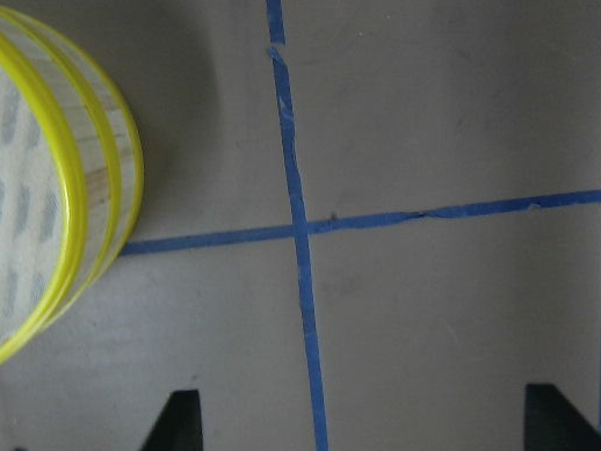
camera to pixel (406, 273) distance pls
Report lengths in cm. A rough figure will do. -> 41cm
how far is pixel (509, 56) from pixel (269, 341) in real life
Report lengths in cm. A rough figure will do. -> 27cm
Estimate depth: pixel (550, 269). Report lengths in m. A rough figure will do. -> 0.41m
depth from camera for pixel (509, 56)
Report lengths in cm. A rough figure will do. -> 37cm
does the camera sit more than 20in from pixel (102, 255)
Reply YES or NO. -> NO
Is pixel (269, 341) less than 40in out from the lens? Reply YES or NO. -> YES
